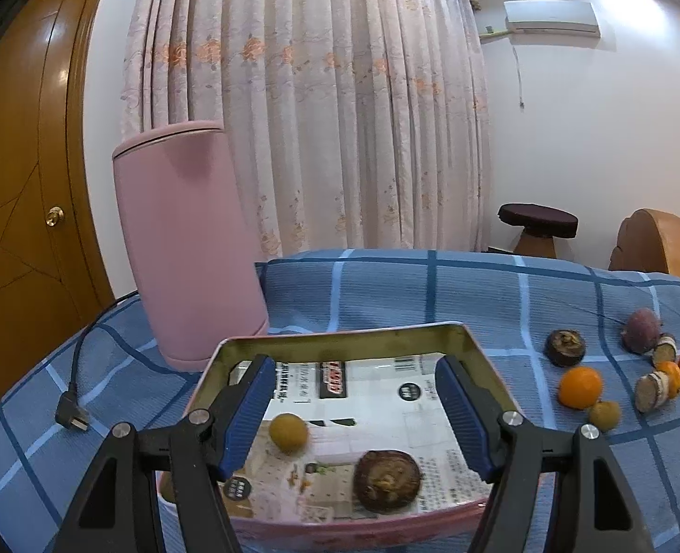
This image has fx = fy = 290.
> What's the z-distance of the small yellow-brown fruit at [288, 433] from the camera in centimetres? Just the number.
16.3
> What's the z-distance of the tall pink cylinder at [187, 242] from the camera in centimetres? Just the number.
21.8
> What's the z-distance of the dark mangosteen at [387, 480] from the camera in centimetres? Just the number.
12.0
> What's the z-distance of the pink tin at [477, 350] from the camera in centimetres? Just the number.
18.4
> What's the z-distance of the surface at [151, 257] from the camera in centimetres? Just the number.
21.2
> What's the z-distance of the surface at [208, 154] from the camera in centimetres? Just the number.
21.2
